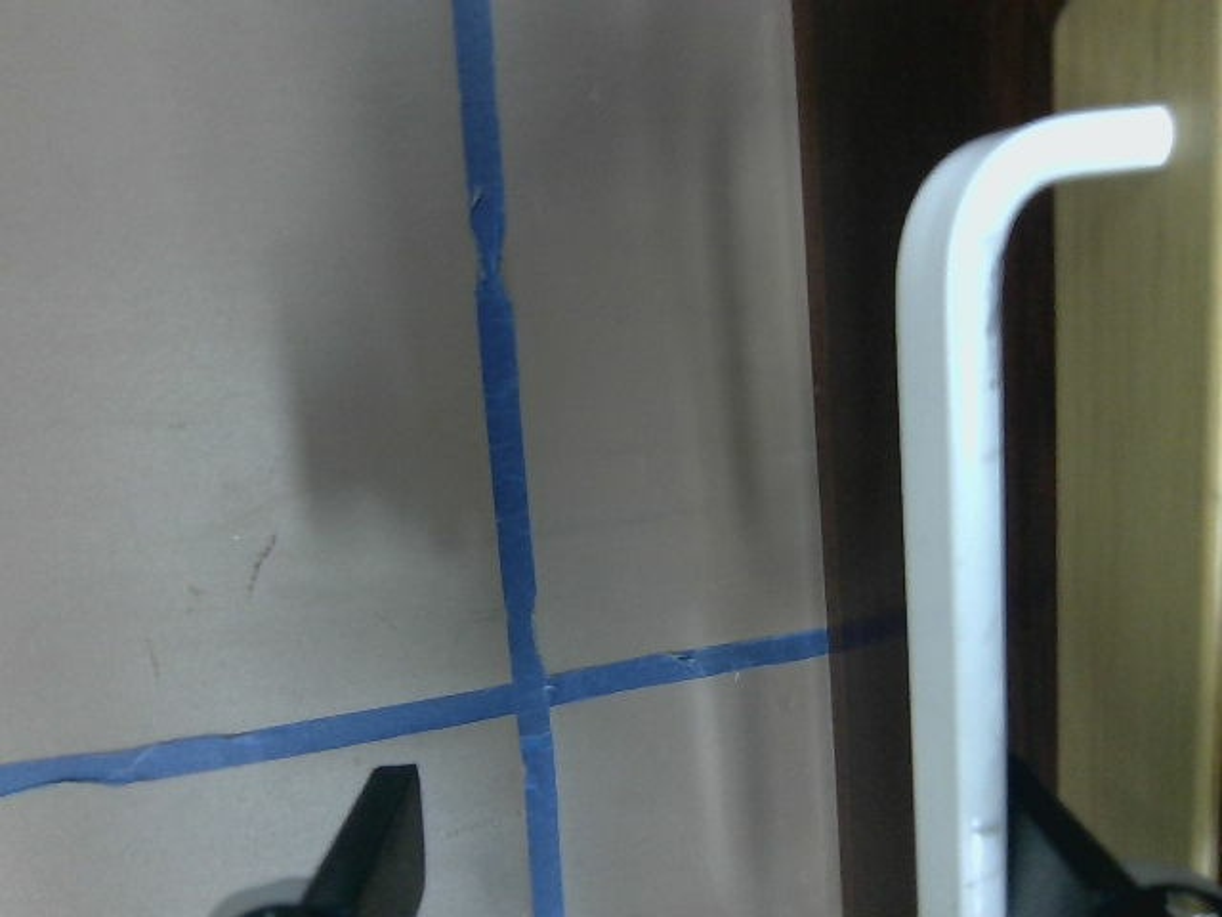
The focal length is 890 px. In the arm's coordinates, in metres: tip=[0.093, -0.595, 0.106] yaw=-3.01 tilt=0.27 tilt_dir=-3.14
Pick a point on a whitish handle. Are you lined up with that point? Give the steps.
Whitish handle: at (965, 209)
Spot straight below the gripper: (562, 601)
Offset right in the picture ≈ 0.031 m
Offset up in the picture ≈ 0.096 m
Picture right, in the arm's axes = (cos(yaw), sin(yaw)) = (cos(-3.01), sin(-3.01)) = (-0.991, -0.131)
Picture up, in the arm's axes = (-sin(yaw), cos(yaw)) = (0.131, -0.991)
Move = offset right × picture right + offset up × picture up = 0.031 × (-0.991, -0.131) + 0.096 × (0.131, -0.991) = (-0.018, -0.099) m
Goal = tip + move = (0.093, -0.595) + (-0.018, -0.099) = (0.075, -0.694) m
Distance to move = √((-0.018)² + (-0.099)²) = 0.101 m
Lined up (within 0.02 m)? 0.101 ≥ 0.02, so no
